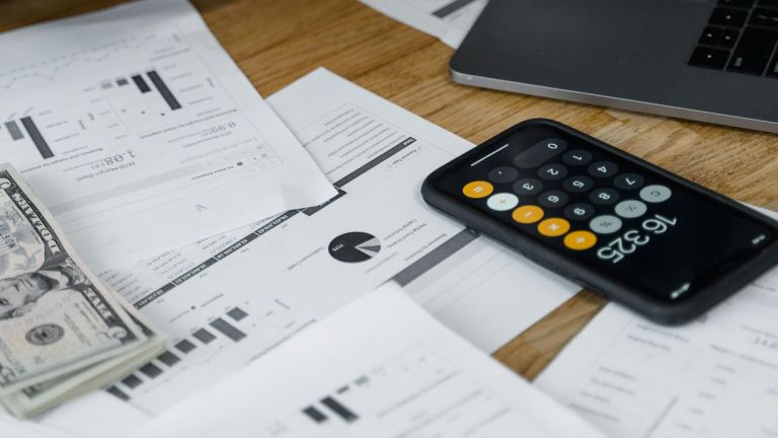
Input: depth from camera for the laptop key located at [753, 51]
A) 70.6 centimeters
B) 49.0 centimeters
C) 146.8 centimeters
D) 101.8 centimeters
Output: A
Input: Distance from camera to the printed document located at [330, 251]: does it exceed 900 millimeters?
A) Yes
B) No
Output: B
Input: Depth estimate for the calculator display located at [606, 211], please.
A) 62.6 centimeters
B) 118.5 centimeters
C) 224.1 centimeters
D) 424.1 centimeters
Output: A
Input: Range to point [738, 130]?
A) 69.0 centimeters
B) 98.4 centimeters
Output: A
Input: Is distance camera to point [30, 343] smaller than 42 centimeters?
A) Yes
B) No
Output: B
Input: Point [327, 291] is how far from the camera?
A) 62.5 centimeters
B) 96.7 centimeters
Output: A
